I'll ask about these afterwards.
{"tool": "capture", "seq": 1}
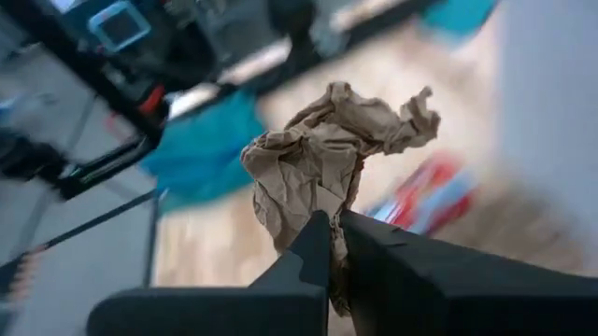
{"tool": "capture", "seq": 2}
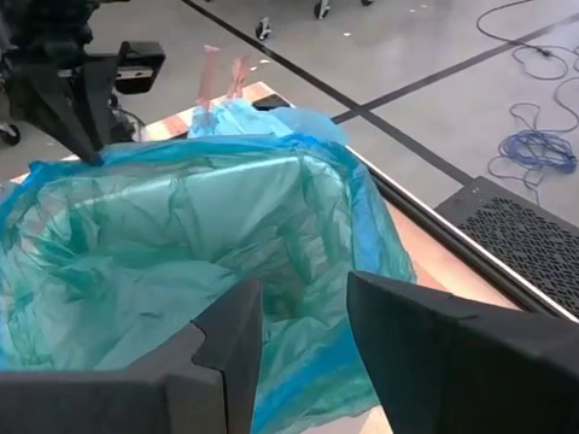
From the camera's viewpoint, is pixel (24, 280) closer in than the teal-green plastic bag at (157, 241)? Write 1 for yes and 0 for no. 1
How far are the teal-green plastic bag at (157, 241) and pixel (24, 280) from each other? 9.2 centimetres
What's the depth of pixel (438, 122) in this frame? 211.6 centimetres
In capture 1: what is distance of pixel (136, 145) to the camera 67.2 centimetres
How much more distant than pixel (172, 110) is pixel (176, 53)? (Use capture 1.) 171.9 centimetres
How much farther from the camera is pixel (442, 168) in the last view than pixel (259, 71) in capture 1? 120.0 centimetres
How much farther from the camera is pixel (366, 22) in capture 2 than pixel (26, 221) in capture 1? 81.7 centimetres
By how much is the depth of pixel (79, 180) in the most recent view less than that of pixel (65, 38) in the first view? 18.6 centimetres
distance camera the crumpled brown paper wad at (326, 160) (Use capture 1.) 11.6 centimetres
